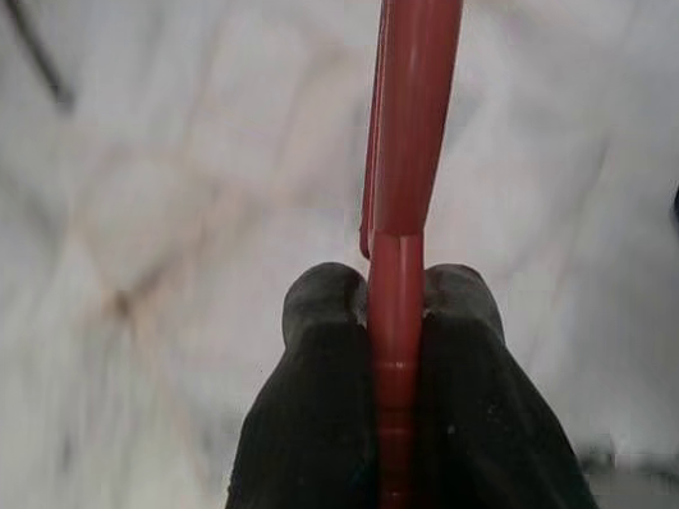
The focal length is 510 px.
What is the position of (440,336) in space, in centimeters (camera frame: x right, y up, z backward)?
(1.4, -1.1, -6.9)

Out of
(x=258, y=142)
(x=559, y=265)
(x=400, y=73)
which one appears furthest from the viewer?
(x=258, y=142)

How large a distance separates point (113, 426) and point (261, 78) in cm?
51.6

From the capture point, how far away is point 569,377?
0.602 meters

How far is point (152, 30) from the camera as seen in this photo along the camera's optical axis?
0.789 m

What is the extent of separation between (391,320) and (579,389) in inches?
24.15

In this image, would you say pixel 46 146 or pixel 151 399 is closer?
pixel 151 399

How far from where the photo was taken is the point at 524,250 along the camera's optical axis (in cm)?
64.0

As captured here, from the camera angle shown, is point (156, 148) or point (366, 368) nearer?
point (366, 368)

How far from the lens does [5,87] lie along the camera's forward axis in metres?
0.811

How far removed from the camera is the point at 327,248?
2.191 ft

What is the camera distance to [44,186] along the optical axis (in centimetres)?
78.0

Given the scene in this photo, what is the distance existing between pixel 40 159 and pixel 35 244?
5.16 inches

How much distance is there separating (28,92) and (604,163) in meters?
0.837

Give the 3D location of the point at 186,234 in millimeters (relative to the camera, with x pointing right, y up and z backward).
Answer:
(-208, 26, -709)

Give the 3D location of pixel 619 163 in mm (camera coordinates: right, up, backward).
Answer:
(355, 115, -650)

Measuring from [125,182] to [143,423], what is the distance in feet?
1.116

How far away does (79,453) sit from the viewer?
2.206ft

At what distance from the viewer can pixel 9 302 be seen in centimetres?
76.0

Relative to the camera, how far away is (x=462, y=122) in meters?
0.685

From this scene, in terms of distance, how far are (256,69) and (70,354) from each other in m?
0.476

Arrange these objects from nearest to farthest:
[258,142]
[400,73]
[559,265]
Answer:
[400,73] < [559,265] < [258,142]

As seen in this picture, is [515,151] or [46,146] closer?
[515,151]
